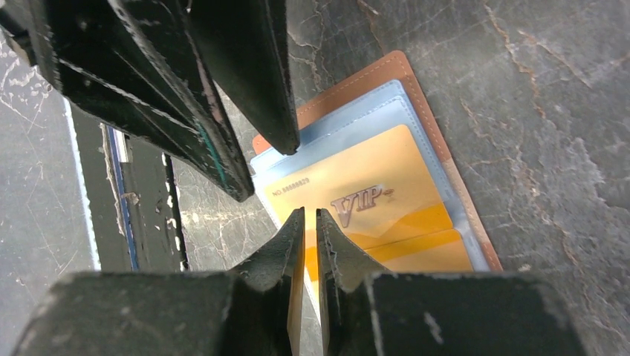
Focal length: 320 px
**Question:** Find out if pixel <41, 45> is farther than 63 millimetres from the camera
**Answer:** Yes

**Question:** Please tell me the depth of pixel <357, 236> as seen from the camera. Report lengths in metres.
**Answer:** Around 0.169 metres

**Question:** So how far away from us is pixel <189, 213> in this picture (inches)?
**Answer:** Around 9.6 inches

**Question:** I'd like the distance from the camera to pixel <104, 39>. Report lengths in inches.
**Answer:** Around 4.2 inches

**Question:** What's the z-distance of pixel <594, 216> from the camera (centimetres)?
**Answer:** Around 13.1 centimetres

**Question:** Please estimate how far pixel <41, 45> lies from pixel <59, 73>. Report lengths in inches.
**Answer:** Around 0.4 inches

